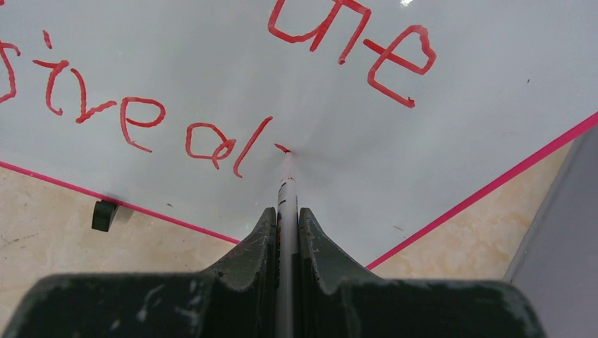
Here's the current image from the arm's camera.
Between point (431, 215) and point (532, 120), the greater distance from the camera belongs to point (431, 215).
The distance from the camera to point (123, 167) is 22.0 centimetres.
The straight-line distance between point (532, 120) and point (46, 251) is 37.7 centimetres.
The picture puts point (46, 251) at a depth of 27.1 centimetres.
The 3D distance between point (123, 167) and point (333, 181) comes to 15.2 centimetres.
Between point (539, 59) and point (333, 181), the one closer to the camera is point (539, 59).
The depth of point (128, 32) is 14.5 centimetres.
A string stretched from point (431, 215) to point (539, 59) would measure 11.5 centimetres.
